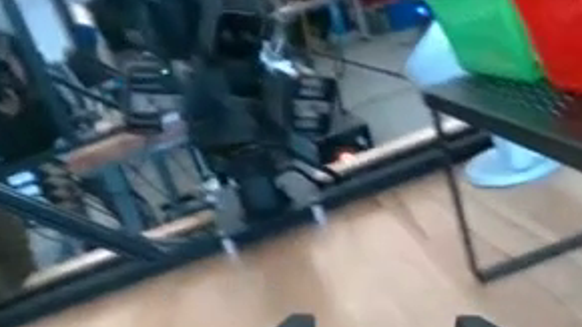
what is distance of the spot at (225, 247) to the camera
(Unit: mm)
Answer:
734 mm
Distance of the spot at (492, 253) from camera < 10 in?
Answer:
No
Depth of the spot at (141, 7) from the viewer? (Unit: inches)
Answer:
22.9 in
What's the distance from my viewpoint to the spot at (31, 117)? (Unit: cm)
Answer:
212.3 cm
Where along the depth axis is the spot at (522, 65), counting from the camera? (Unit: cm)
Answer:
36.2 cm
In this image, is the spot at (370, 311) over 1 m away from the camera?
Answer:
No
